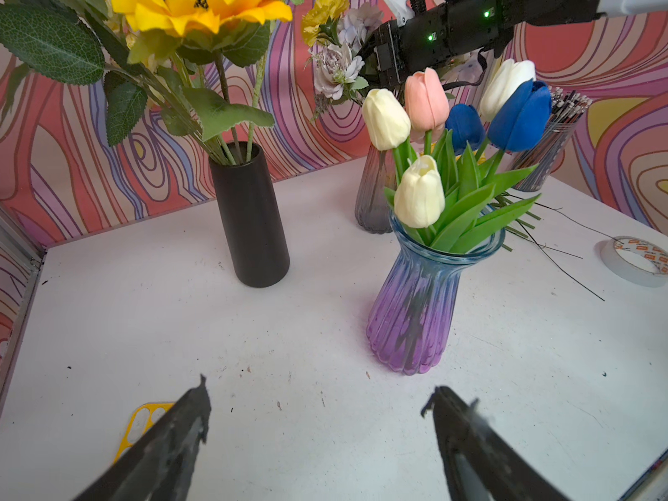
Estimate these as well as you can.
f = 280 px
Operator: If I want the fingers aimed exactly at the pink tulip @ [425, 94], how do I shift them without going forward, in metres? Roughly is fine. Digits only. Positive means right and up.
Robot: 0.09, 0.09
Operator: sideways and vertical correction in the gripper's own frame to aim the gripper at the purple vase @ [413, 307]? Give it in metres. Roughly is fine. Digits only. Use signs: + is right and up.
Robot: 0.10, -0.10
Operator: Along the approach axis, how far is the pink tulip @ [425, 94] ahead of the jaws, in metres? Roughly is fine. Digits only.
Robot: 0.19
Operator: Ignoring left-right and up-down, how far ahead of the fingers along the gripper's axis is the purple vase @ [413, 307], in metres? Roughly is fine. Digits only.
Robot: 0.18
